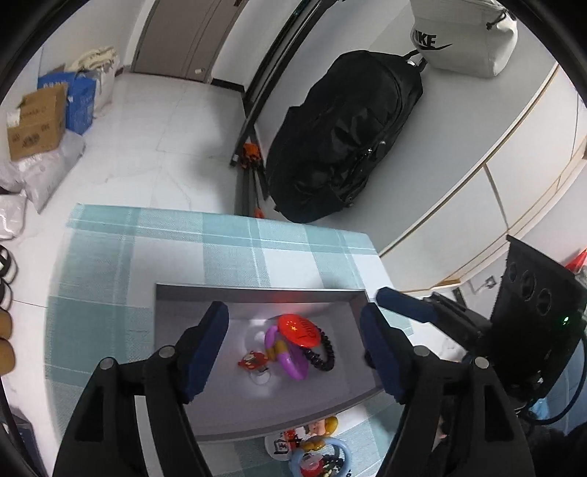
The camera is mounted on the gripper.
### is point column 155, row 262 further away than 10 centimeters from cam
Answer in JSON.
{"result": true}

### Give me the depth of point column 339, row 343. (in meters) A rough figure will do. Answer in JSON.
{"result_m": 0.22}

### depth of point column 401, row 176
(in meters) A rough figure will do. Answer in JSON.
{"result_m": 0.42}

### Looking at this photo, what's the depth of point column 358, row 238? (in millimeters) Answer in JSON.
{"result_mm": 373}

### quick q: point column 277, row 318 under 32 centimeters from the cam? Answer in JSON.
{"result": true}

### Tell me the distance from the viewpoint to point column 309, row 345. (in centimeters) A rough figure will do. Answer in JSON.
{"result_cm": 18}

